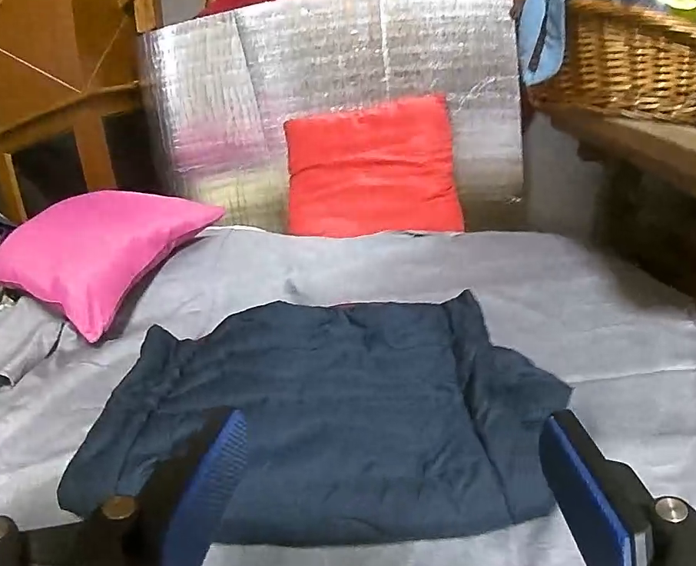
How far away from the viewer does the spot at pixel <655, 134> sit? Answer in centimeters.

54.6 cm.

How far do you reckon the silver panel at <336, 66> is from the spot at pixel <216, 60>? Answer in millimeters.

317 mm.

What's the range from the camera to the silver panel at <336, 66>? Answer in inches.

43.3 in.

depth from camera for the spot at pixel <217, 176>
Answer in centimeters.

123.5 cm.

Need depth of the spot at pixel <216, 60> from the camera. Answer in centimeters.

110.4 cm.

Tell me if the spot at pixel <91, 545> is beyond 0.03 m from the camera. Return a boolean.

True

